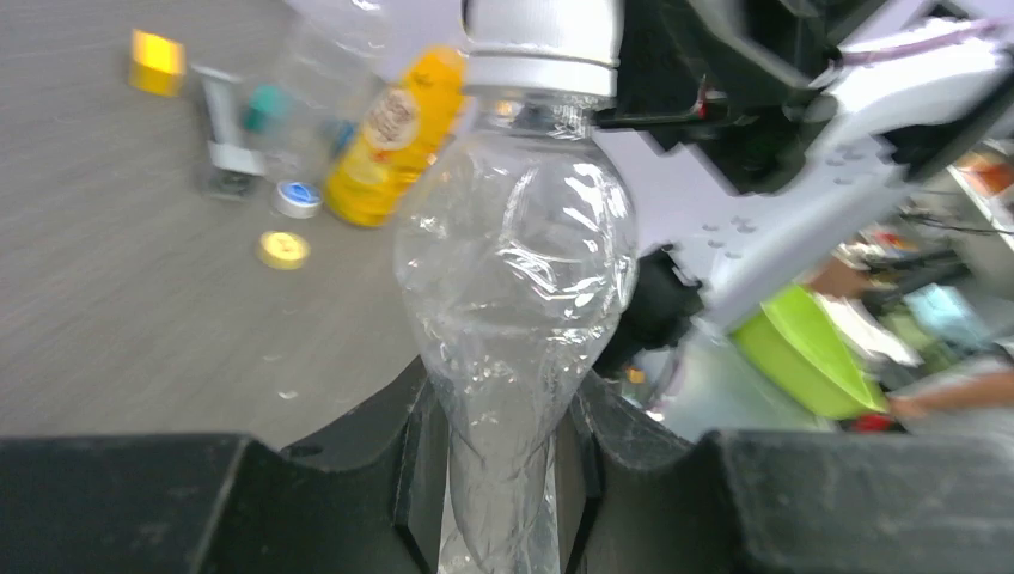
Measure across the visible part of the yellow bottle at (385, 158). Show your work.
True span ≈ 17.9 cm
Edges: (347, 219), (455, 49)
Apparent span = √((455 - 347)² + (219 - 49)²) = 201 px
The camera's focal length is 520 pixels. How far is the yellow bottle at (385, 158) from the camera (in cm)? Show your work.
Distance from the camera = focal length × true span / apparent span = 520 × 17.9 / 201 = 46.3 cm
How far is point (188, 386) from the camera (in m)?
0.304
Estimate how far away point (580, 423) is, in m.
0.086
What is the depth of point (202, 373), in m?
0.314
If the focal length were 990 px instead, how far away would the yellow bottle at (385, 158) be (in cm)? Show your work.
Distance from the camera = focal length × true span / apparent span = 990 × 17.9 / 201 = 88.2 cm
